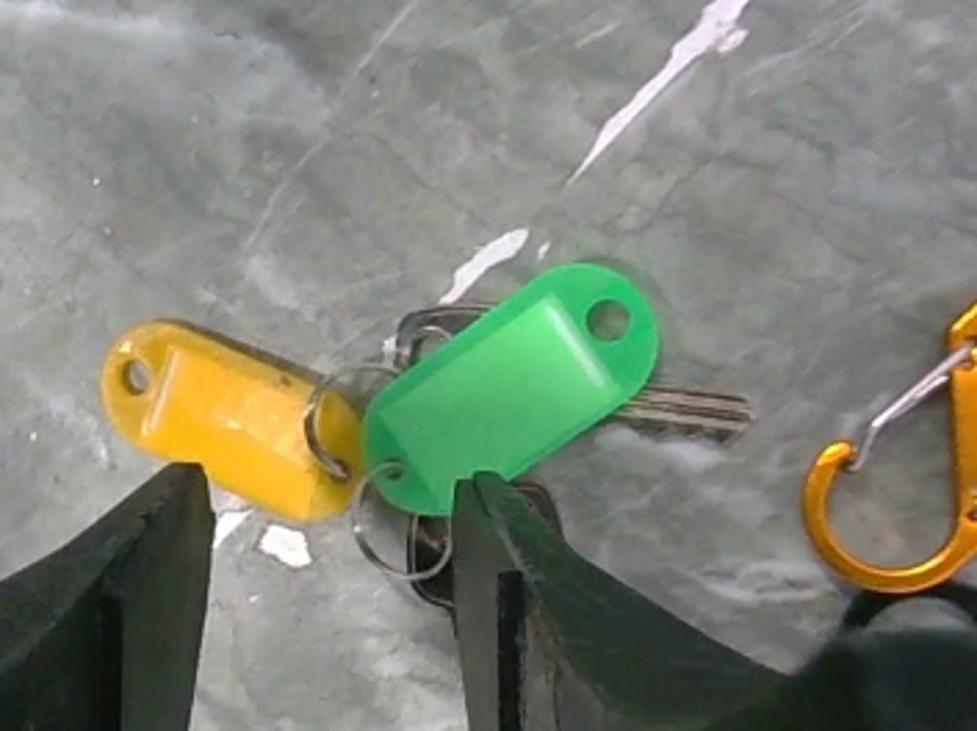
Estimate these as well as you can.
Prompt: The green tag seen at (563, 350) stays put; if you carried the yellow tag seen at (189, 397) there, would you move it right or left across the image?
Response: right

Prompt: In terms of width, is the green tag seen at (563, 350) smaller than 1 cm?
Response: no

